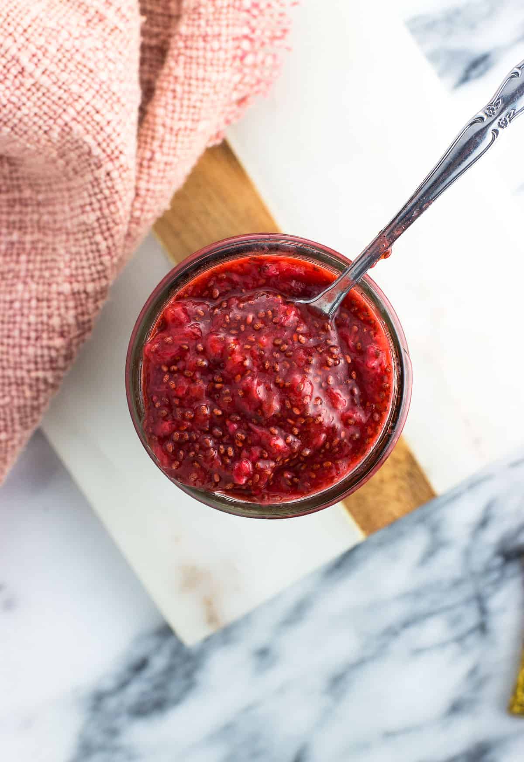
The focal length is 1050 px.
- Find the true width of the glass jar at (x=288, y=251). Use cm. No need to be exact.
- about 8 cm
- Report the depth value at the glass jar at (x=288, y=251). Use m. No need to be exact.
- about 0.29 m
